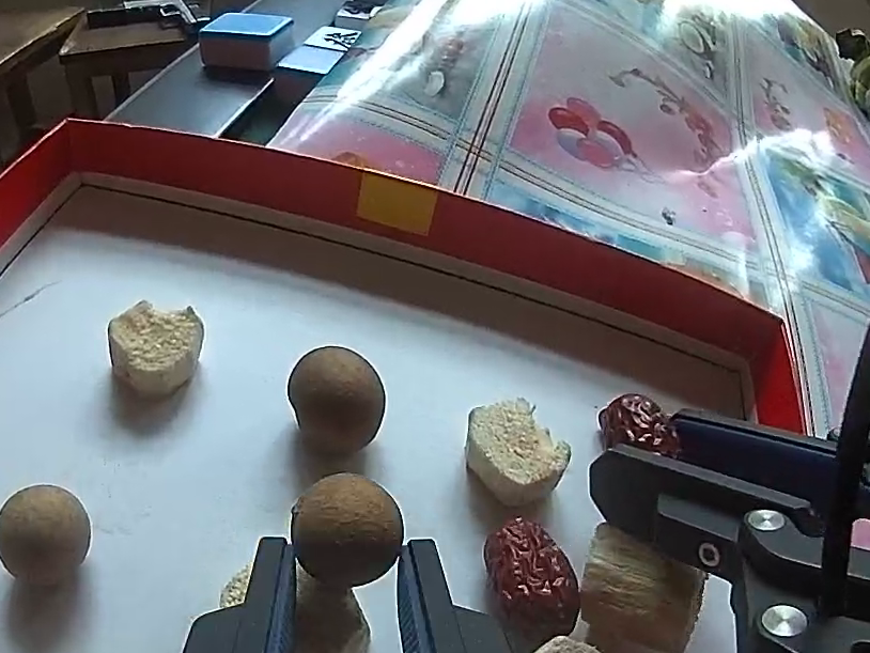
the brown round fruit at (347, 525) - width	2.1 centimetres
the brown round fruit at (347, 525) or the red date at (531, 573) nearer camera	the brown round fruit
